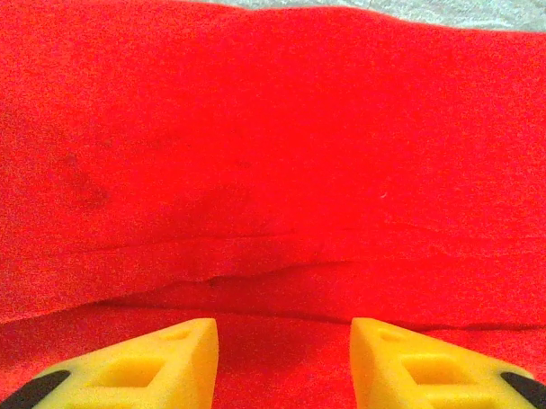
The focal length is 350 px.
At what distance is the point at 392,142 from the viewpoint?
13.5 centimetres

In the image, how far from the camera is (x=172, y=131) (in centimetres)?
12.5

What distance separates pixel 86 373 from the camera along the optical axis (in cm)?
6.3

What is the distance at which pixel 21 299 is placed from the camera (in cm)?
11.0

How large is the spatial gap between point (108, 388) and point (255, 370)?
7.2cm

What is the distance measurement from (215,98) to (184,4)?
3.7 cm

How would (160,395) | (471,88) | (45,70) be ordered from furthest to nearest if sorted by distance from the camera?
(471,88), (45,70), (160,395)

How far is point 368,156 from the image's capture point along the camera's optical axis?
0.438ft

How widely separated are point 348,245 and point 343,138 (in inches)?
1.58

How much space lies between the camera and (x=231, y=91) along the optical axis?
12.9 cm

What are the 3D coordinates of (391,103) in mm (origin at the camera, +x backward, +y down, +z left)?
(-137, -39, -46)

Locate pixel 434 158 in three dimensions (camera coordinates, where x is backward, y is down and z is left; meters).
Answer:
(-0.137, -0.018, -0.064)

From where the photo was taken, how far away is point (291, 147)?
0.428 ft

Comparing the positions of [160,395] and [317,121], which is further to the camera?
[317,121]

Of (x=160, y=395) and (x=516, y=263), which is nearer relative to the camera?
(x=160, y=395)

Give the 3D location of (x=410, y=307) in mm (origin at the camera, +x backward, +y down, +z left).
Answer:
(-131, 39, -52)

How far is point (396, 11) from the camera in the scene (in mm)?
145

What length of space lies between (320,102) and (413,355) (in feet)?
0.310

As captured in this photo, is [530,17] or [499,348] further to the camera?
[530,17]

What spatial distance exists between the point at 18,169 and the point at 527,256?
0.190m

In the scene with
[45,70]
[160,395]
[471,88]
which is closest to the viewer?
[160,395]

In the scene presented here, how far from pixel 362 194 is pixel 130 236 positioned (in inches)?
3.30

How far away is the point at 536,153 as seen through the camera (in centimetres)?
14.4
